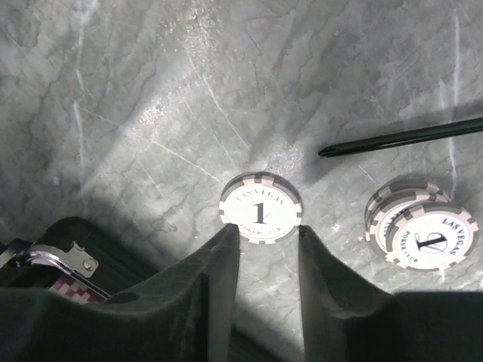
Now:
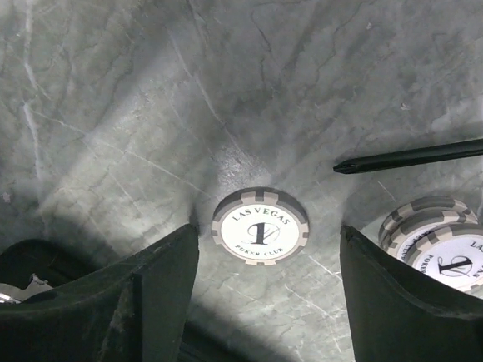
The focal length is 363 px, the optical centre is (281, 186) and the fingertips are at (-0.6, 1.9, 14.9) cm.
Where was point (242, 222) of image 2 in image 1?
[244, 202]
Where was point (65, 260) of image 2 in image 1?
[99, 234]
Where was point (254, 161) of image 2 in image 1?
[252, 147]
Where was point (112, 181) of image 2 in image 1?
[139, 166]
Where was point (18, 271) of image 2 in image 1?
[62, 238]
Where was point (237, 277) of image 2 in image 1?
[243, 256]
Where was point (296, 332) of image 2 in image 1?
[298, 314]
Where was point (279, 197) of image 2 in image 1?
[274, 180]
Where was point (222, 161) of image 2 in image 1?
[227, 148]
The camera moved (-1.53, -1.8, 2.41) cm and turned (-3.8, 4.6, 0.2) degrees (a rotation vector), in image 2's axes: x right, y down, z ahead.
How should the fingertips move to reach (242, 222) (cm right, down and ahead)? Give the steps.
Same point in image 1: (244, 202)
Lens distortion: small
Without the rotation = (244, 202) rotated by (3.8, -4.6, -0.2) degrees = (214, 178)
Shift in y = 178 - 222 = -44 px
Pixels from centre = 178 - 186 = -8 px
Depth = (focal length * move down - pixels from centre * move ahead) / shift = (363 * (-1.8) - (-8) * 2.41) / (-44) = (-653.4 - (-19.28)) / (-44) = -634.12 / (-44) = 14.4 cm
Right of the camera = (x - centre x) * depth / focal length = (242 - 281) * 14.4 / 363 = -1.5 cm
Down from the camera = (y - centre y) * depth / focal length = (222 - 186) * 14.4 / 363 = 1.4 cm
From the fingertips = (right, down, depth) - fingertips = (-1.5, 1.4, 14.4) - (-0.6, 1.9, 14.9) = (-0.9, -0.5, -0.5) cm
Between the fingers? yes
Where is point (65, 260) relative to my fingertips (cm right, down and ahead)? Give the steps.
Same point in image 1: (99, 234)
Lens distortion: small
Without the rotation = (99, 234) rotated by (3.8, -4.6, -0.2) degrees = (62, 212)
Shift in y = 212 - 260 = -48 px
Pixels from centre = 212 - 186 = 26 px
Depth = (focal length * move down - pixels from centre * move ahead) / shift = (363 * (-1.8) - 26 * 2.41) / (-48) = (-653.4 - 62.66) / (-48) = -716.06 / (-48) = 14.9 cm
Right of the camera = (x - centre x) * depth / focal length = (65 - 281) * 14.9 / 363 = -8.9 cm
Down from the camera = (y - centre y) * depth / focal length = (260 - 186) * 14.9 / 363 = 3.0 cm
From the fingertips = (right, down, depth) - fingertips = (-8.9, 3.0, 14.9) - (-0.6, 1.9, 14.9) = (-8.3, 1.1, 0.0) cm
Between the fingers? no
